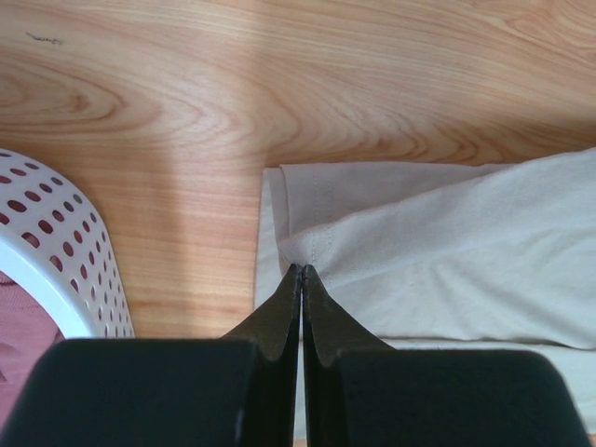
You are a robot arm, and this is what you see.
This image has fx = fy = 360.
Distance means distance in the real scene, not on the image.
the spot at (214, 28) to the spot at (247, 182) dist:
7cm
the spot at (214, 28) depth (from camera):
16cm
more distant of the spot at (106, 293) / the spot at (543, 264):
the spot at (543, 264)
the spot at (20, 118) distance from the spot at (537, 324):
35cm
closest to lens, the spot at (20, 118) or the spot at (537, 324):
the spot at (20, 118)
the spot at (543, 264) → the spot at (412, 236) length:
11cm
